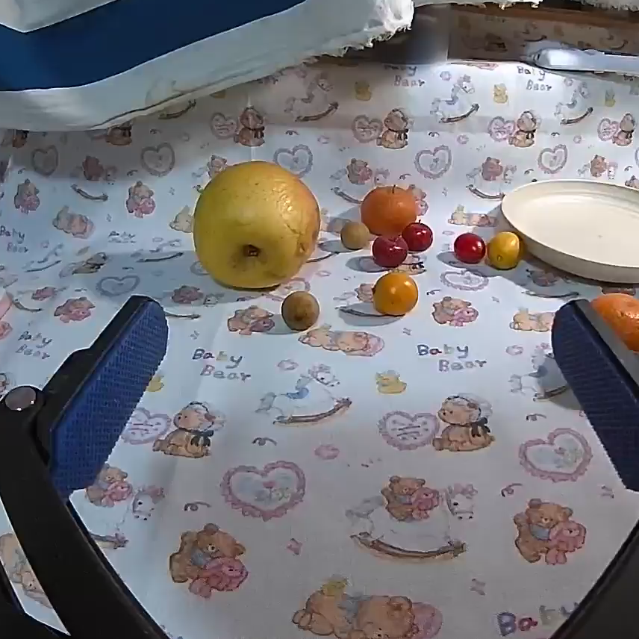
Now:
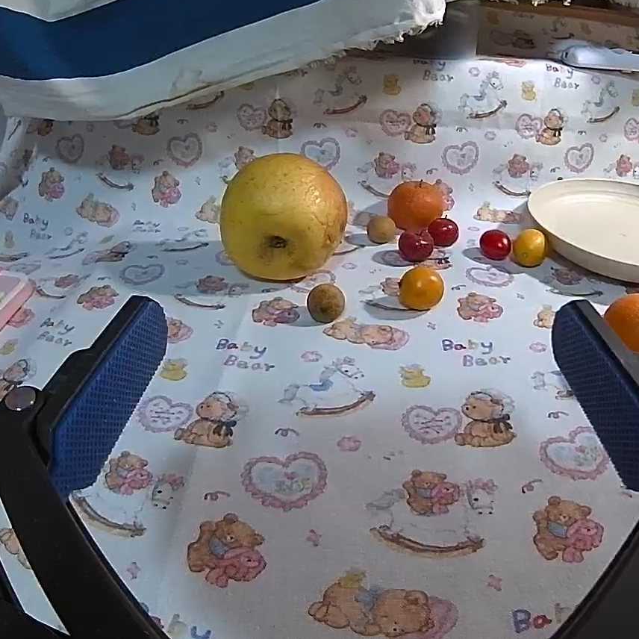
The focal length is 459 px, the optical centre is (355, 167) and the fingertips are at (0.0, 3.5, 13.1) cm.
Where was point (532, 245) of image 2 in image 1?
[507, 248]
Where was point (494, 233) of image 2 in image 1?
[468, 236]
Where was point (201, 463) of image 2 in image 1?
[181, 474]
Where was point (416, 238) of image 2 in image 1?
[390, 244]
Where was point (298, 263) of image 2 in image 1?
[272, 272]
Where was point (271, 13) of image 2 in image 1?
[242, 22]
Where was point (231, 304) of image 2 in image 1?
[206, 313]
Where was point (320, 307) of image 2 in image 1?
[295, 315]
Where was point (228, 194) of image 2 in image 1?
[201, 203]
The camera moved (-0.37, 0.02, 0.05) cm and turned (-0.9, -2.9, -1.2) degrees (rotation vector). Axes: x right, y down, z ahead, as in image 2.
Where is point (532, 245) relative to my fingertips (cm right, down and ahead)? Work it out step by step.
In image 1: (507, 248)
Lens distortion: small
Corrected for the turn = (507, 248) rotated by (0.9, 2.9, 1.2) degrees = (531, 245)
Shift in x = 531 − 532 = -1 px, too small to triangulate
Estimated depth ≈ 32.8 cm
Right of the camera ≈ 13.5 cm
Down from the camera ≈ 6.0 cm
From the fingertips = (right, down, depth) − fingertips = (13.5, 6.0, 32.8) − (0.0, 3.5, 13.1) = (13.5, 2.5, 19.7) cm
Between the fingers? no
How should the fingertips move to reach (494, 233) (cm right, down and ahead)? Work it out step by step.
In image 1: (468, 236)
Lens distortion: small
Corrected for the turn = (468, 236) rotated by (0.9, 2.9, 1.2) degrees = (491, 232)
Shift in x = 491 − 494 = -3 px, too small to triangulate
Estimated depth ≈ 35.2 cm
Right of the camera ≈ 11.1 cm
Down from the camera ≈ 5.3 cm
From the fingertips = (right, down, depth) − fingertips = (11.1, 5.3, 35.2) − (0.0, 3.5, 13.1) = (11.1, 1.8, 22.1) cm
Between the fingers? no
